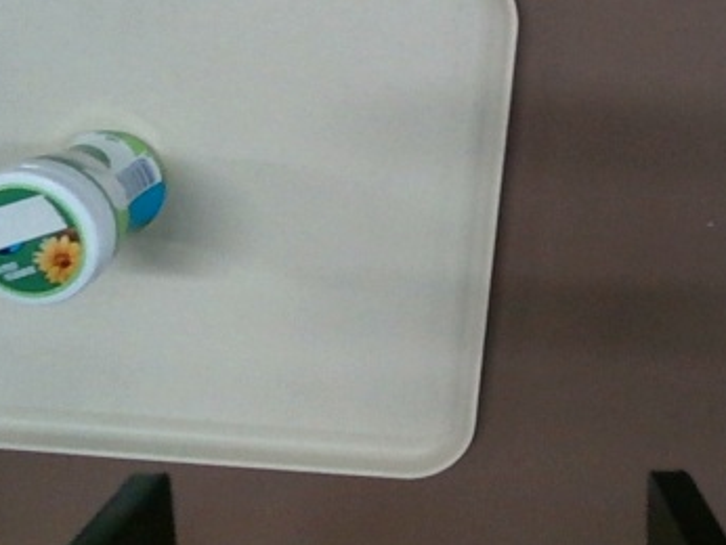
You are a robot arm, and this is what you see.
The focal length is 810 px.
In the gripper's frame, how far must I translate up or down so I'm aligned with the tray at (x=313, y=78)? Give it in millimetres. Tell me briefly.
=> It's 81 mm up.
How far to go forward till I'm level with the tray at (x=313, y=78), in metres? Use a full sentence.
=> The axial distance from the jaws to the tray at (x=313, y=78) is 0.228 m.
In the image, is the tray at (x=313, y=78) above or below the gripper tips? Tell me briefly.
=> In the image, the tray at (x=313, y=78) is above the gripper tips.
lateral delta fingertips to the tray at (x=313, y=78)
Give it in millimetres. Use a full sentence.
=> Relative to the jaws, the side-to-side position of the tray at (x=313, y=78) is 61 mm to the left.
